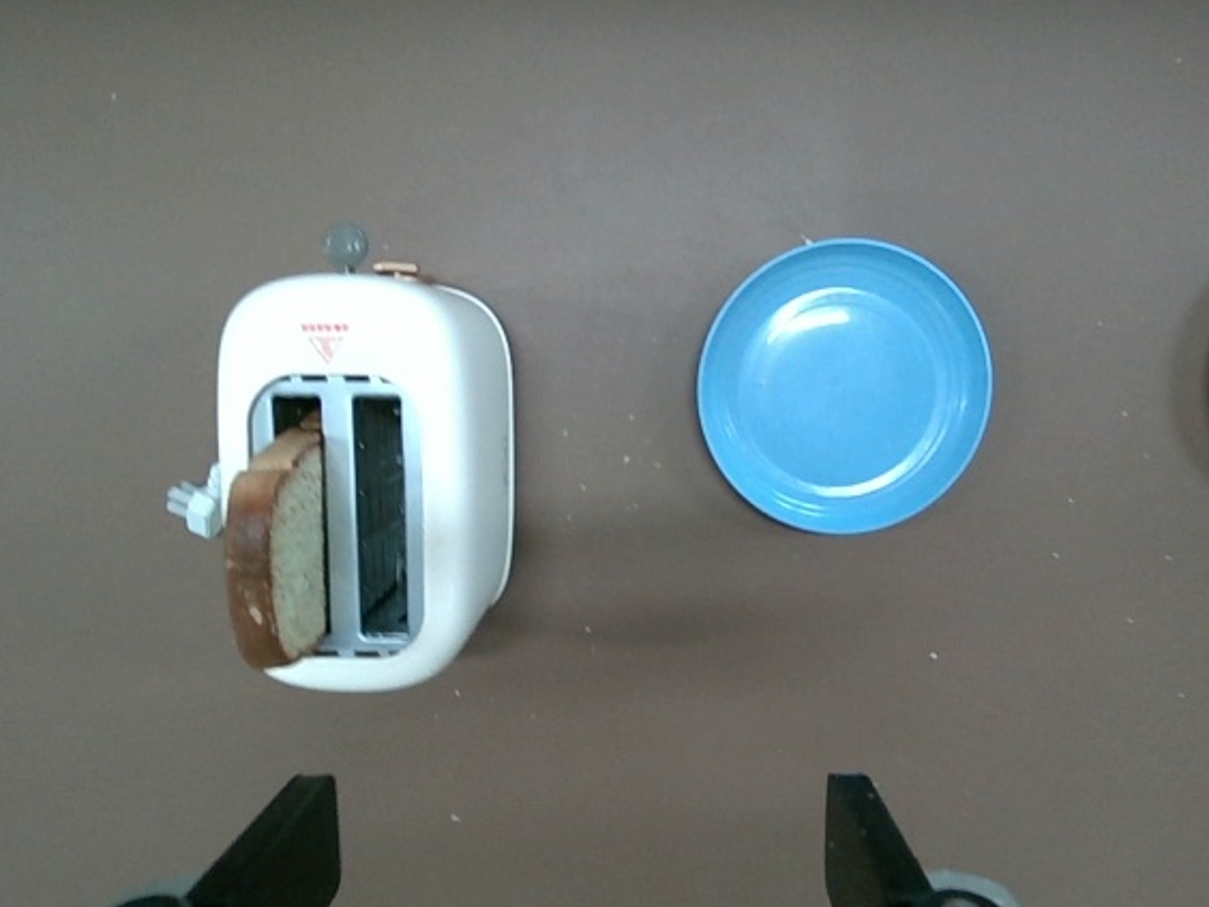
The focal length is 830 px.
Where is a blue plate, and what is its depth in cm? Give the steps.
Location: (847, 363)
Endpoints: (845, 239), (845, 532)
Size in pixels = 532 − 239 = 293 px
Physical size ≈ 19.8 cm
Distance = focal length × physical size ÷ size in pixels = 830 × 19.8 ÷ 293 = 56.1 cm
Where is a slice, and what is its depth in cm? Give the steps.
Location: (275, 513)
Endpoints: (272, 441), (279, 666)
Size in pixels = √((279 − 272)² + (666 − 441)²) = 225 px
Physical size ≈ 10.6 cm
Distance = focal length × physical size ÷ size in pixels = 830 × 10.6 ÷ 225 = 39.1 cm
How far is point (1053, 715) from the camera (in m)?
0.620
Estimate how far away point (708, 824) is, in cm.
63.2
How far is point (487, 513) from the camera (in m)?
0.484
